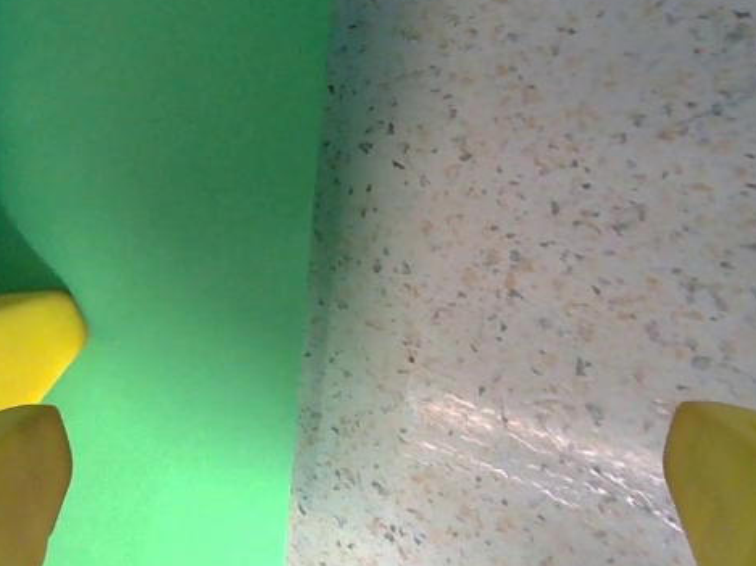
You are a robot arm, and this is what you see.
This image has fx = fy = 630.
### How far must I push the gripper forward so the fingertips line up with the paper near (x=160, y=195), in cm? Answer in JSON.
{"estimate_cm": 6.9}

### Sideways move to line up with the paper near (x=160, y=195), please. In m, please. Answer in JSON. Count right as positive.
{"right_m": -0.049}

